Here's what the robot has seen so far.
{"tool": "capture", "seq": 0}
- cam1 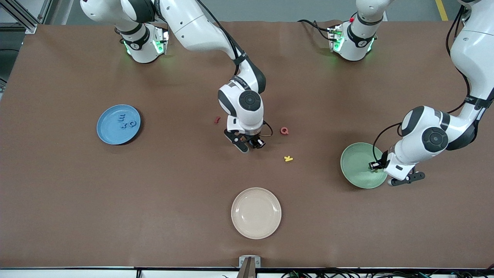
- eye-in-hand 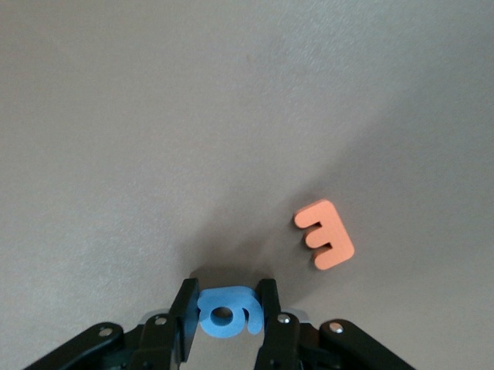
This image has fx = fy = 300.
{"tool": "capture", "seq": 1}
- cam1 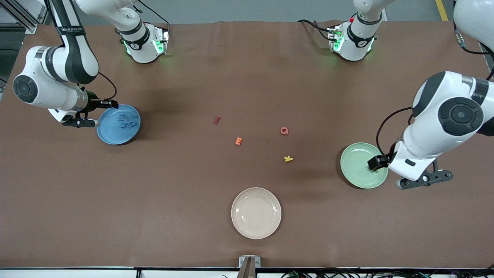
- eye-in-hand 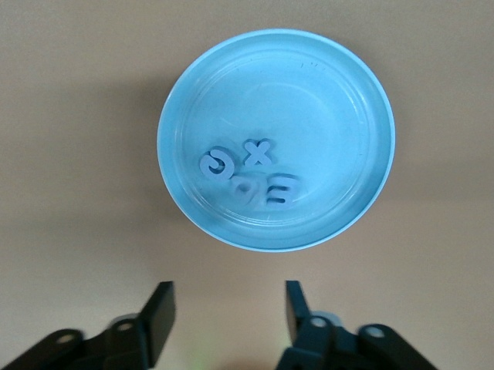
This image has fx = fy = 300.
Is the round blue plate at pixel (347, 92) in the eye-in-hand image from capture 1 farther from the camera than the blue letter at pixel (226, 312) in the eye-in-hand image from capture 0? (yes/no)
yes
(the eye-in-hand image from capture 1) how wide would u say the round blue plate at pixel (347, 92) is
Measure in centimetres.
roughly 19.4 centimeters
